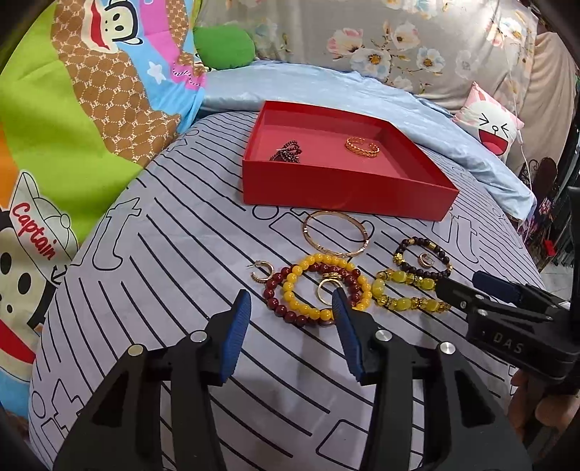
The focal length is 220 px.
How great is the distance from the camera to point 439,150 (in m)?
0.434

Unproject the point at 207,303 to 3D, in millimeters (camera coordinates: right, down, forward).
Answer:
(-58, 47, 144)

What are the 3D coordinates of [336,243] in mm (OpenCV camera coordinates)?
(41, 7, 196)

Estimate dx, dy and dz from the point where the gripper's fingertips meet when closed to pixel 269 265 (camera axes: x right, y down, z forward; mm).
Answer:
(-15, -12, 39)

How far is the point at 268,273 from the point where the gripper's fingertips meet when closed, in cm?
4.1

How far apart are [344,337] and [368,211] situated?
0.524ft

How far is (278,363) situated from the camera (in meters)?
0.122

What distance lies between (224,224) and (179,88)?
16.37 inches

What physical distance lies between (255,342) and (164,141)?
33.9cm

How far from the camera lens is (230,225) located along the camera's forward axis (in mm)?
195

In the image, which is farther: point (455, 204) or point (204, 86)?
point (204, 86)

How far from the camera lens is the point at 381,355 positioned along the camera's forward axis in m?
0.068

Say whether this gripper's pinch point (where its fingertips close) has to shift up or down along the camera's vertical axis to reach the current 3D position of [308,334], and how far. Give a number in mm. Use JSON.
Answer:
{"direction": "down", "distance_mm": 31}

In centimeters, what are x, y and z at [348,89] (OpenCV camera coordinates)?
(20.0, -50.6, 63.5)

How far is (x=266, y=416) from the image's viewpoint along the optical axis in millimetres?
98

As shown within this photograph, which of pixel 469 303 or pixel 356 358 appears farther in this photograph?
pixel 469 303

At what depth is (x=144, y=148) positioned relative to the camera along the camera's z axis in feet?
0.887

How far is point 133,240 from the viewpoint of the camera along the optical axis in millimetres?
166

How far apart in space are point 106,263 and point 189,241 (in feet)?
0.276

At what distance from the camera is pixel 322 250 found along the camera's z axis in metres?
0.188

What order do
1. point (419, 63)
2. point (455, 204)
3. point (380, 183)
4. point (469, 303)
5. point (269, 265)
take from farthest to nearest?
point (419, 63)
point (455, 204)
point (380, 183)
point (269, 265)
point (469, 303)

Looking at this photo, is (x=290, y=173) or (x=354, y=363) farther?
(x=290, y=173)

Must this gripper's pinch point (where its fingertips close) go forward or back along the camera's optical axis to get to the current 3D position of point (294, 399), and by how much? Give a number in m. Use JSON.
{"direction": "back", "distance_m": 0.023}

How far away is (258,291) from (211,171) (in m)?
0.166

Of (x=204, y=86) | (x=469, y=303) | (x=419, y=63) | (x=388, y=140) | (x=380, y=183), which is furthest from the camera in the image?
(x=419, y=63)

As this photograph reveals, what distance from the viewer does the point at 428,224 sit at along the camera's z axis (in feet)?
0.761

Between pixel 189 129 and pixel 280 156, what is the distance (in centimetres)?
20.6
